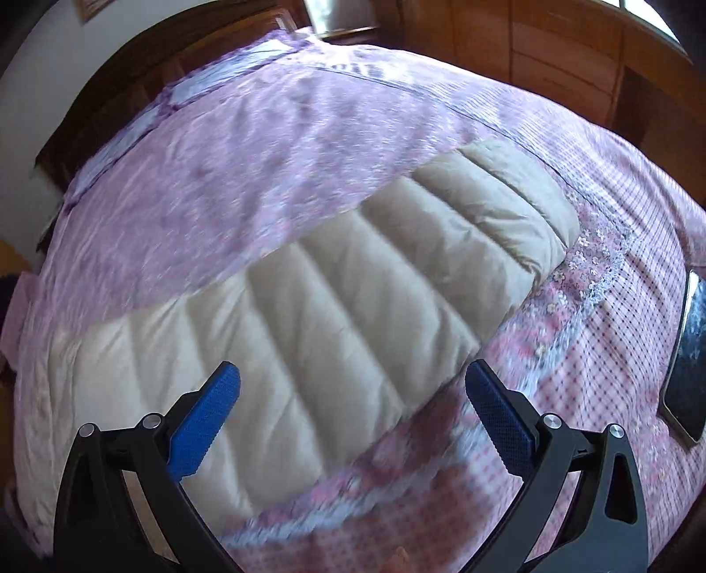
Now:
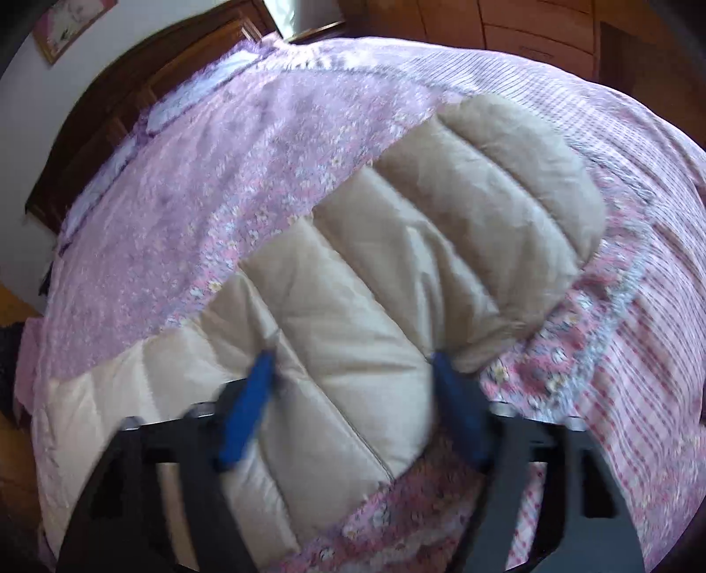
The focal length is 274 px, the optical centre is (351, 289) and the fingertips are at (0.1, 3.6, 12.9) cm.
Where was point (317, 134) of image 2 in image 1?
[361, 140]
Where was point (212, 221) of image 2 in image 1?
[263, 199]
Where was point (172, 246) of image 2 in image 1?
[215, 214]
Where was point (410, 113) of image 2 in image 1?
[442, 136]
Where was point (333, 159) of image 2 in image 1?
[377, 164]
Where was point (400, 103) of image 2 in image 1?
[434, 125]
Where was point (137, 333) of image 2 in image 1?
[173, 289]
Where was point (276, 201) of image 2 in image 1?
[325, 191]
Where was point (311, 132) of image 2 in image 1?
[355, 138]
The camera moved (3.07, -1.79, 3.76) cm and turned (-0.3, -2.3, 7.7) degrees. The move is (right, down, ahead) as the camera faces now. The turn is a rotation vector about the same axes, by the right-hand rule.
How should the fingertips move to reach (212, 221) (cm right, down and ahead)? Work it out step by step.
Same point in image 1: (263, 199)
Lens distortion: too large to triangulate
Depth by eye ≈ 19.9 cm
Right of the camera ≈ -11.4 cm
Down from the camera ≈ -5.6 cm
From the fingertips = (right, down, depth) − fingertips = (-11.4, -5.6, 19.9) − (0.1, 3.6, 12.9) = (-11.5, -9.2, 7.0) cm
Between the fingers? no
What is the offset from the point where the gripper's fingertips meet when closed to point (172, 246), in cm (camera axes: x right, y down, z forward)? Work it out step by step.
Same point in image 1: (215, 214)
Lens distortion: too large to triangulate
Depth by eye ≈ 21.7 cm
Right of the camera ≈ -16.8 cm
Down from the camera ≈ -4.1 cm
From the fingertips = (right, down, depth) − fingertips = (-16.8, -4.1, 21.7) − (0.1, 3.6, 12.9) = (-16.9, -7.7, 8.8) cm
Between the fingers? no
